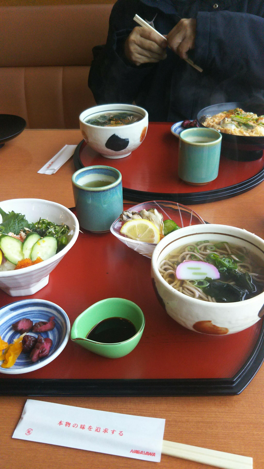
What is the distance between the lemon slice located at (141, 231) and the chopsticks held in hand located at (159, 33), measured point to point?
1. 1169 mm
2. 609 mm
-> 2
Which thing is bigger actually, the chopsticks held in hand located at (159, 33) or the lemon slice located at (141, 231)?
1. the lemon slice
2. the chopsticks held in hand
-> 2
Does the bowl of soba noodles located at (114, 128) measure less than 200 mm from side to side?
1. Yes
2. No
-> 1
